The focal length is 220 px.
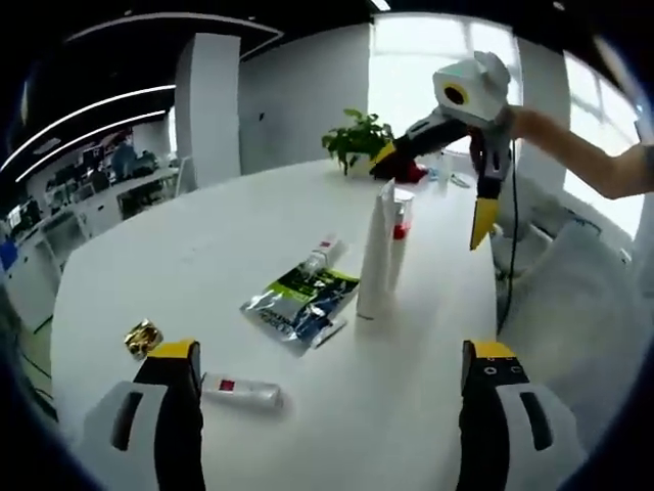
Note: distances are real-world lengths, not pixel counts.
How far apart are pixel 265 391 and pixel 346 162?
3.173 feet

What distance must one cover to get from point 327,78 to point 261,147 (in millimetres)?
1522

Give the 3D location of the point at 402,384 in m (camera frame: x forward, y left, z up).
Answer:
(0.194, -0.078, -0.153)

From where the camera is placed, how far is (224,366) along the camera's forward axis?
204 mm

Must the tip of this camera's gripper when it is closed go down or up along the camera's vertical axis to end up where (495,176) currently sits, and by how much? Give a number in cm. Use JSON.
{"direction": "up", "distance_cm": 11.4}

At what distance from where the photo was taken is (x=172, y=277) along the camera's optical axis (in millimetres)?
334

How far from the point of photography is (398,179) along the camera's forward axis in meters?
1.020

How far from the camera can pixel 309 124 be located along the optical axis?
2555 mm

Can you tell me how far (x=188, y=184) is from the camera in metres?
2.196

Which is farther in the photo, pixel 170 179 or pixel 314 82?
pixel 170 179

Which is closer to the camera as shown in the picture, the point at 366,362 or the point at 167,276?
the point at 366,362

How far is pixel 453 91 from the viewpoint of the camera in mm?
146

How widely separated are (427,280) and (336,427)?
282mm

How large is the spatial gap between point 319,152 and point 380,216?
9.137ft

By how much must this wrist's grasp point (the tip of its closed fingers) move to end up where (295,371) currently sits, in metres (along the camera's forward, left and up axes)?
(0.087, 0.037, -0.091)

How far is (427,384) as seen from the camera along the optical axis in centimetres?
19.0

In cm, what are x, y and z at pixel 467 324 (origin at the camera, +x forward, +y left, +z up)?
(25.9, -20.1, -11.8)

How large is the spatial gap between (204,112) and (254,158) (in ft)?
4.284

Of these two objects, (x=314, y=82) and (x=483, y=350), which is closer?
(x=483, y=350)

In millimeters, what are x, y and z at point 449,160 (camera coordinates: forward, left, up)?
(1303, -844, 611)

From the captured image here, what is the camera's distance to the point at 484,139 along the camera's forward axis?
15.9 cm

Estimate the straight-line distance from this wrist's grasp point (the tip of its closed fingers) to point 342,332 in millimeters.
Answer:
153

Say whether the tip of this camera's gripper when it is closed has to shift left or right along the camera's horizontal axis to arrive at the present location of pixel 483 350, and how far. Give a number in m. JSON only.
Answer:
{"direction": "right", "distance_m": 0.080}

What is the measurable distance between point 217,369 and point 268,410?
81mm

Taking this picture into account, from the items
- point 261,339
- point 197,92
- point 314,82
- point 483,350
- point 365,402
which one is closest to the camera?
point 483,350

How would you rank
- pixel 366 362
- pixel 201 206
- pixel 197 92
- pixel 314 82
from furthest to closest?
1. pixel 314 82
2. pixel 197 92
3. pixel 201 206
4. pixel 366 362

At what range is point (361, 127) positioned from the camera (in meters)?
0.884
